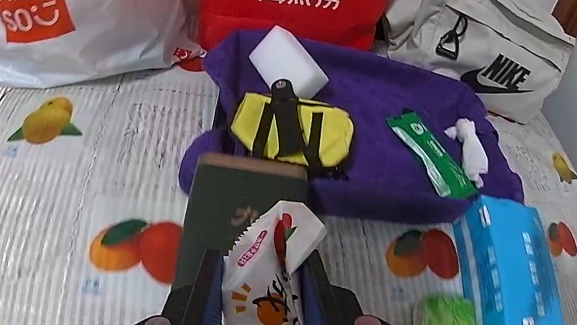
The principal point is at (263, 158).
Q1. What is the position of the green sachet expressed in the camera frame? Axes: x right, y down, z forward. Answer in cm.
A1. (18.5, -2.1, 34.6)

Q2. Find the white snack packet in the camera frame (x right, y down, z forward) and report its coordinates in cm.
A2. (0.6, 3.9, 11.3)

